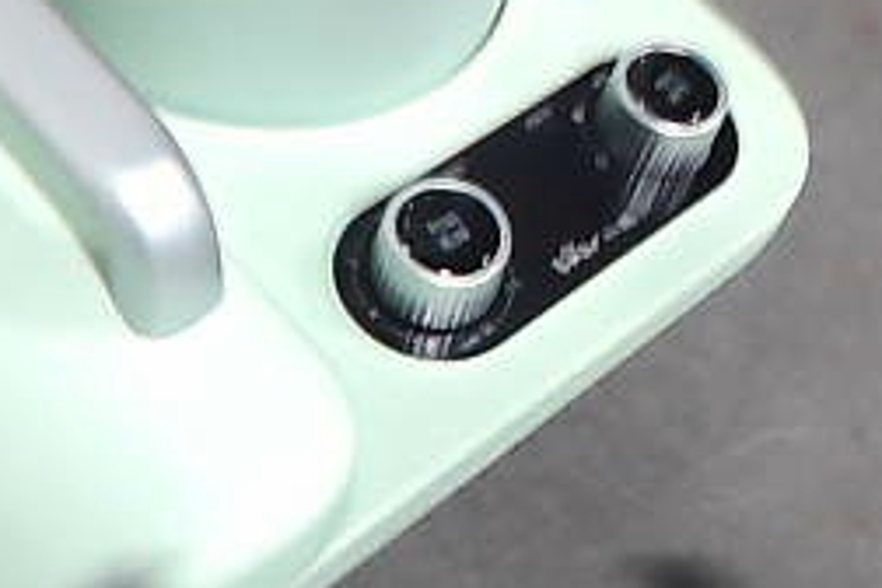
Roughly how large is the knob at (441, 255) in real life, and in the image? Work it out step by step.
Real span ≈ 3.8 cm
Edges: (441, 180), (441, 330)
Span in pixels = 330 - 180 = 150 px
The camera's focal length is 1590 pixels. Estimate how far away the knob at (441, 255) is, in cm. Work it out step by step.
Depth = focal length × real span / span in pixels = 1590 × 3.8 / 150 = 40.3 cm
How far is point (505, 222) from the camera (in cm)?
39.7
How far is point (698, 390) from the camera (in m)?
0.470
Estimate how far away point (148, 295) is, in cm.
33.8
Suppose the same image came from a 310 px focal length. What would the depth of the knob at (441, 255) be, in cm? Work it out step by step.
Depth = focal length × real span / span in pixels = 310 × 3.8 / 150 = 7.9 cm
